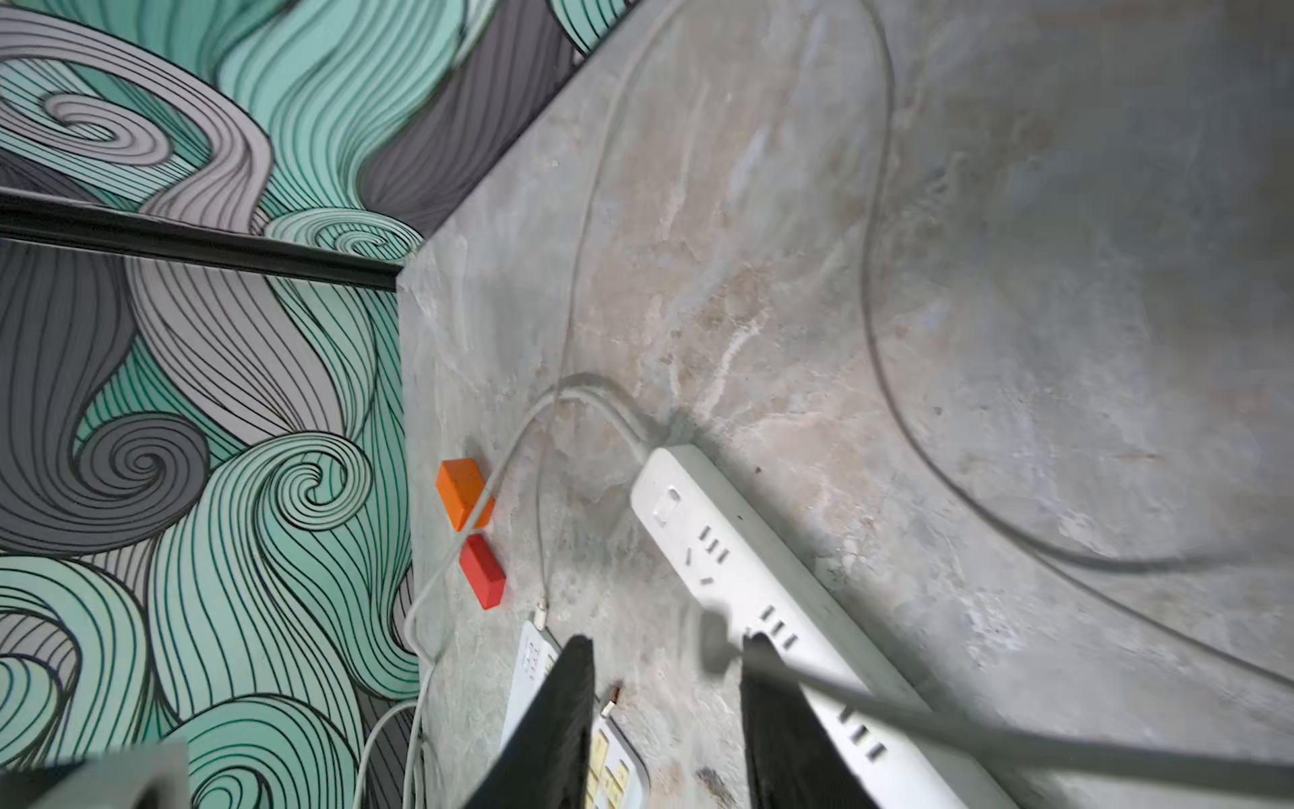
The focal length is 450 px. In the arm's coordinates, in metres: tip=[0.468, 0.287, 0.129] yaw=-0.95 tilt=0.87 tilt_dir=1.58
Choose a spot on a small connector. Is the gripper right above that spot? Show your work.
Small connector: at (541, 618)
Spot straight below the gripper: (871, 536)
Offset right in the image ≈ -0.233 m
Offset up in the image ≈ -0.105 m
Image right, in the arm's axes = (cos(yaw), sin(yaw)) = (cos(-0.95), sin(-0.95)) = (0.582, -0.813)
Image up, in the arm's axes = (-sin(yaw), cos(yaw)) = (0.813, 0.582)
Move = offset right × image right + offset up × image up = -0.233 × (0.582, -0.813) + (-0.105) × (0.813, 0.582) = (-0.221, 0.128) m
Target = tip + move = (0.468, 0.287) + (-0.221, 0.128) = (0.247, 0.415) m
Length of the move = √((-0.221)² + 0.128²) = 0.255 m
Lined up (within 0.02 m)? 0.255 ≥ 0.02, so no
